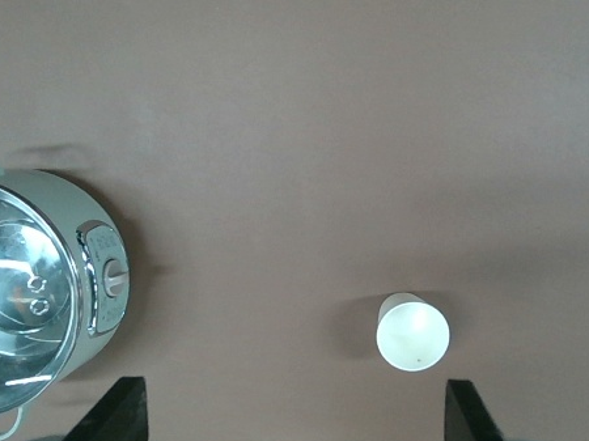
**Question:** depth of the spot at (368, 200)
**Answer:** approx. 60.9 cm

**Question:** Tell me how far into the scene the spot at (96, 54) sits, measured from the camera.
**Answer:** approx. 61.4 cm

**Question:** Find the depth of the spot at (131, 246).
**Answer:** approx. 63.7 cm

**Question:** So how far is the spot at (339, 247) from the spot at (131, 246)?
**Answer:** approx. 25.6 cm

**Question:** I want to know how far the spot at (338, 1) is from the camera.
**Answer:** approx. 58.7 cm

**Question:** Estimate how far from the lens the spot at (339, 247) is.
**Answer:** approx. 61.7 cm

